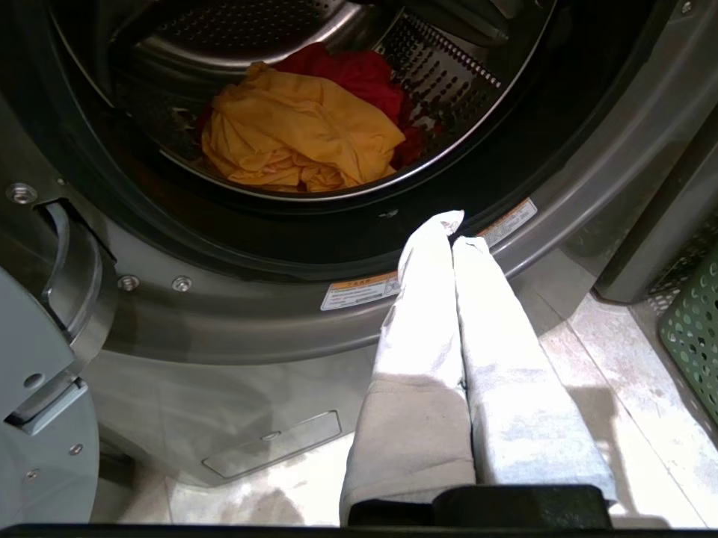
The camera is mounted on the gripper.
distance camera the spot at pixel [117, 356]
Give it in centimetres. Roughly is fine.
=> 34 centimetres, roughly.
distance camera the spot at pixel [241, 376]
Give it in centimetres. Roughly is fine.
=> 43 centimetres, roughly.
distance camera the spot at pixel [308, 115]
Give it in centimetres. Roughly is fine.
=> 59 centimetres, roughly.
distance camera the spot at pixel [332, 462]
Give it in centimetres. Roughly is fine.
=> 71 centimetres, roughly.
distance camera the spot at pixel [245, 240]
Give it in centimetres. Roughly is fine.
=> 36 centimetres, roughly.
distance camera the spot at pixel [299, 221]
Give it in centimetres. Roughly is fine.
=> 45 centimetres, roughly.
